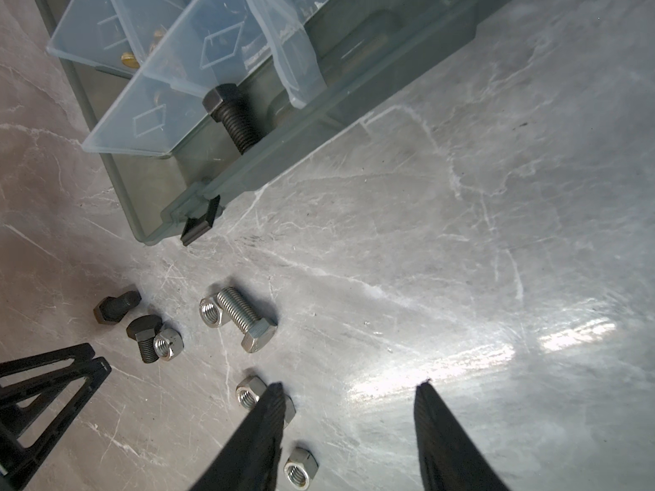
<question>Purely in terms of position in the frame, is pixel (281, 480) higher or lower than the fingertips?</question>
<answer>lower</answer>
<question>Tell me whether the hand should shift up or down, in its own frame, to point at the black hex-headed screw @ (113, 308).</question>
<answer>down</answer>
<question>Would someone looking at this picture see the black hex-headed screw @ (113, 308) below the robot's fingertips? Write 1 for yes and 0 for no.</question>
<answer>0</answer>
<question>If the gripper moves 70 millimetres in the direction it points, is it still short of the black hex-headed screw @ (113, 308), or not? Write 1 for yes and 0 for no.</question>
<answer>1</answer>
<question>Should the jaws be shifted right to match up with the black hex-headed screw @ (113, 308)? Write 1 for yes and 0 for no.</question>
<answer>0</answer>
